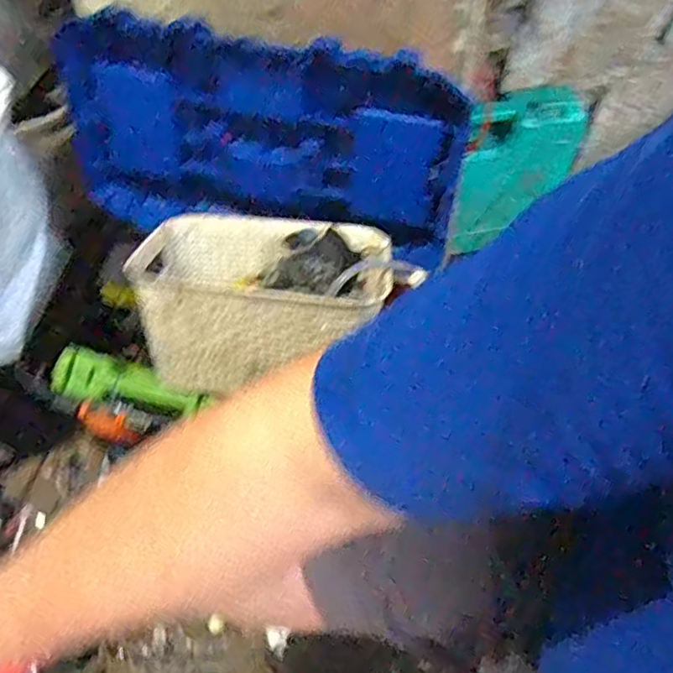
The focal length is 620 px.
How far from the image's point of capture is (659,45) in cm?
90.3

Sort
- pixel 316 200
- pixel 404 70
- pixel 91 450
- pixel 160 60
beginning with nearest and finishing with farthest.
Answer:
pixel 404 70
pixel 160 60
pixel 316 200
pixel 91 450

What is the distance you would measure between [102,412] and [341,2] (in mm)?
522

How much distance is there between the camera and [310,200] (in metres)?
0.795

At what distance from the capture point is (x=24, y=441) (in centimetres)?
86.2

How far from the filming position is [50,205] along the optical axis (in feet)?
2.660

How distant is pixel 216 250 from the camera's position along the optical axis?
790mm

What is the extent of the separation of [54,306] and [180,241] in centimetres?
20.8

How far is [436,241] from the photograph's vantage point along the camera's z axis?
0.805 metres

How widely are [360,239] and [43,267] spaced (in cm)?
40.7

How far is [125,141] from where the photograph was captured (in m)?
0.784

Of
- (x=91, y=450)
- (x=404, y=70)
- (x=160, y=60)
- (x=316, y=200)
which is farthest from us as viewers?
(x=91, y=450)

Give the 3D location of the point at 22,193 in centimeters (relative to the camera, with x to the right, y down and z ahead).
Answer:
(-37.8, -17.2, 74.2)

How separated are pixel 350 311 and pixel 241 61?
315mm

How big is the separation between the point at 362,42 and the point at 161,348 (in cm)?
40.5

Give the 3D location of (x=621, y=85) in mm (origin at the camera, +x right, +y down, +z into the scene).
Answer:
(435, -384, 940)

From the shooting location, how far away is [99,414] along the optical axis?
0.712m

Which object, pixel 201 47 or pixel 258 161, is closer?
pixel 201 47

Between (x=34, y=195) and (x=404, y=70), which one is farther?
(x=34, y=195)

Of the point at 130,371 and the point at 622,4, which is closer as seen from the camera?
the point at 130,371

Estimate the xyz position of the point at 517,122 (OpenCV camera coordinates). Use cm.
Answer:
(24.7, -29.3, 84.1)

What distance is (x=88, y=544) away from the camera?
323mm

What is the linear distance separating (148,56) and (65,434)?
51.8 cm
